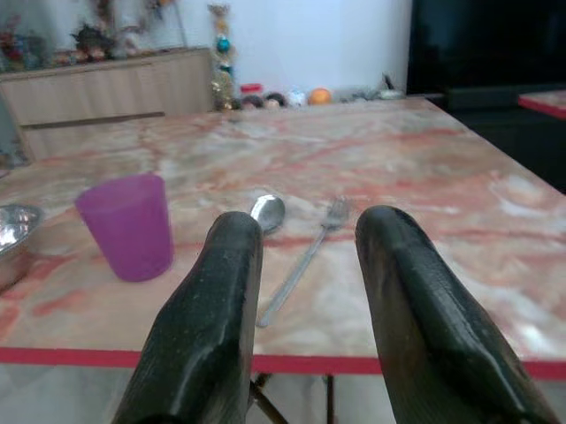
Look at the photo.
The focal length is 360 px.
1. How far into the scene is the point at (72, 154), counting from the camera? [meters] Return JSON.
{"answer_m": 0.785}
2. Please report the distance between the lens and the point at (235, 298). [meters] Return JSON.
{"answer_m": 0.064}
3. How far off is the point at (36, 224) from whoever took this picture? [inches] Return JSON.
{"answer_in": 13.7}
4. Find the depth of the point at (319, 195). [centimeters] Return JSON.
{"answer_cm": 46.1}
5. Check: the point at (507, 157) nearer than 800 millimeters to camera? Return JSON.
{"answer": true}
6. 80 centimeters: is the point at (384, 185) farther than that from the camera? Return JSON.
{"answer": false}
